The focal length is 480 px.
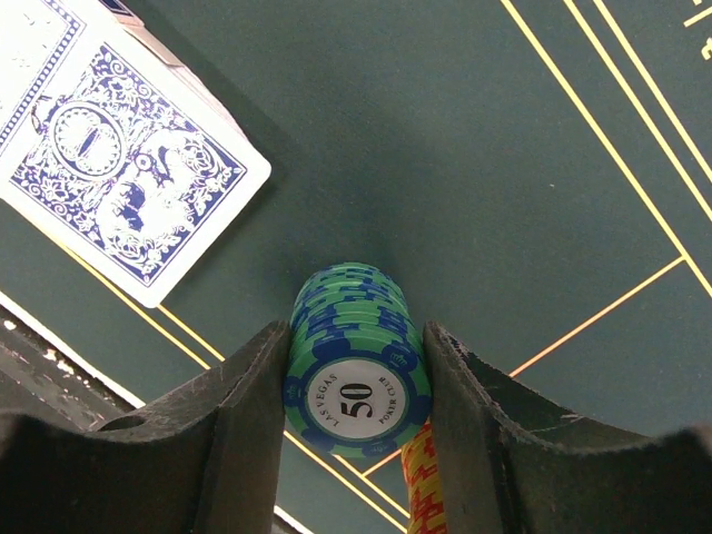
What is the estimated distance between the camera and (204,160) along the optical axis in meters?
0.14

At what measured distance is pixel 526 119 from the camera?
0.484 ft

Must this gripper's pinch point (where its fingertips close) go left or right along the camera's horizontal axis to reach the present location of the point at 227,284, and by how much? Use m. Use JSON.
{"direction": "left", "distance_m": 0.046}

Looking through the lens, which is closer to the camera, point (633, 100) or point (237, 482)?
point (237, 482)

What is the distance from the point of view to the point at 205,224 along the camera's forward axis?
0.14m

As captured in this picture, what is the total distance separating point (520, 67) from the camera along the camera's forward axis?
0.14 m

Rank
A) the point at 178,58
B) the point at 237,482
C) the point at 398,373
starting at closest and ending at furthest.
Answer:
the point at 237,482 → the point at 398,373 → the point at 178,58

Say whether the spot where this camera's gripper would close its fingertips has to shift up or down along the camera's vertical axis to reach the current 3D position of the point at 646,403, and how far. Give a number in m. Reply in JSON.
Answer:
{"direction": "down", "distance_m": 0.025}

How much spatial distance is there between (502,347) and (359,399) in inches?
2.93

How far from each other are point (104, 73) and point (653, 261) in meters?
0.18

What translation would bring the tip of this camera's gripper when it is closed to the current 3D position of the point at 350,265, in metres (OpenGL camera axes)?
(-0.001, 0.029, -0.015)

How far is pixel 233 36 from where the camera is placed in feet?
0.47

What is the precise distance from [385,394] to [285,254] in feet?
0.21

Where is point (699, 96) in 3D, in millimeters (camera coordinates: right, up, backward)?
(103, 51, -143)

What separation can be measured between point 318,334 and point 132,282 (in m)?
0.07

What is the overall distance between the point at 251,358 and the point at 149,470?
0.06 m

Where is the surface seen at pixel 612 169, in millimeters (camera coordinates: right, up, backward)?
(82, 31, -152)

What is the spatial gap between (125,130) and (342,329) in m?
0.08

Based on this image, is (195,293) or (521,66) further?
(195,293)

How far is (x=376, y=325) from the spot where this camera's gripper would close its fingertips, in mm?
24

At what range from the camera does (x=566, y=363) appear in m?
0.18

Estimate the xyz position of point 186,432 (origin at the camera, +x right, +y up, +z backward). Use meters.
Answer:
(-0.023, -0.022, -0.065)

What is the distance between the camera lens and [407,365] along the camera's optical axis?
124 millimetres

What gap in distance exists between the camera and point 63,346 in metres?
0.18

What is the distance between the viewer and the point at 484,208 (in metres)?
0.16

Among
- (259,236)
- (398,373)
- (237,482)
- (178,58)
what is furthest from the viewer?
(259,236)
